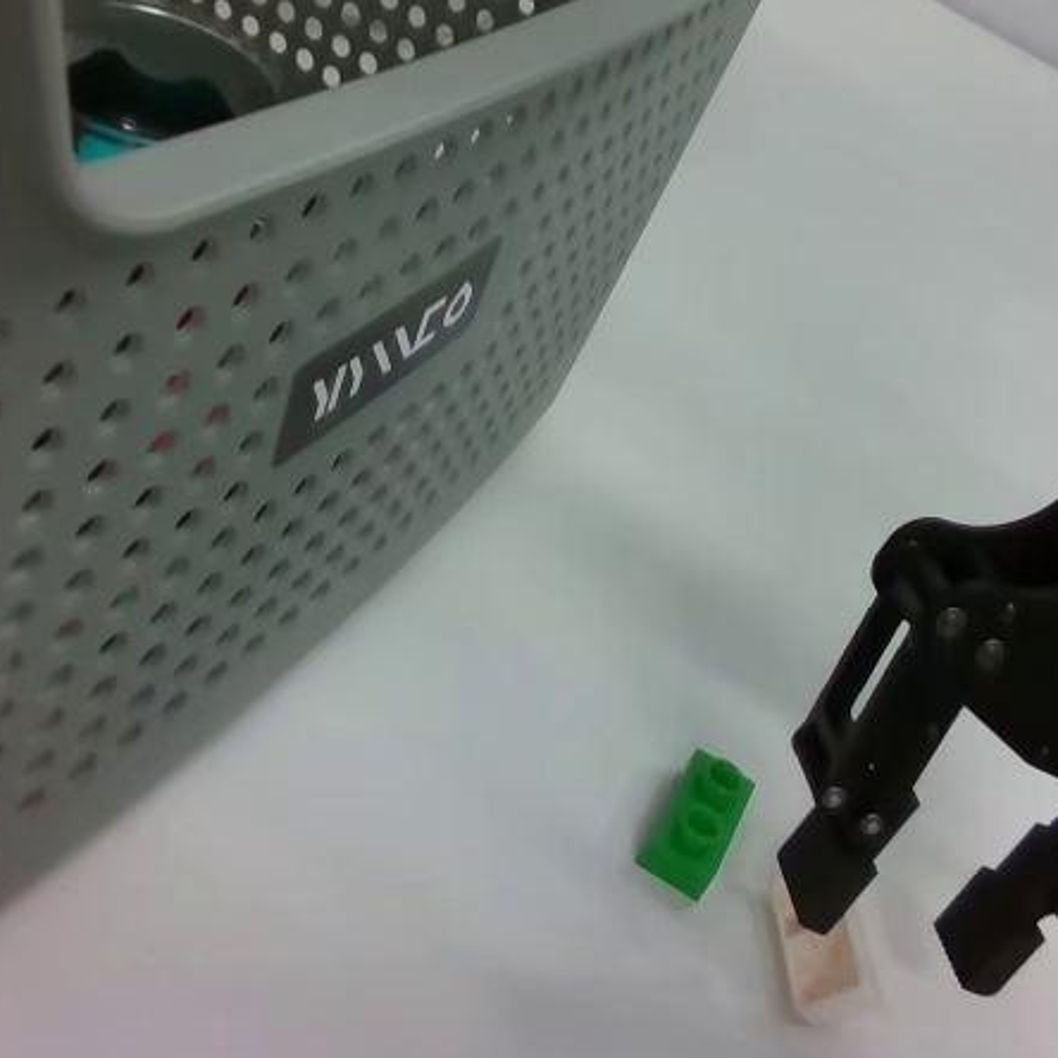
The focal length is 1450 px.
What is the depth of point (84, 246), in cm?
14.7
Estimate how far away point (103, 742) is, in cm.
23.4
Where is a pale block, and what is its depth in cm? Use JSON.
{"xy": [820, 966], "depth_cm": 30.2}
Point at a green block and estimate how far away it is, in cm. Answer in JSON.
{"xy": [701, 823], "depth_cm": 30.9}
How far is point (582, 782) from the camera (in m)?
0.317
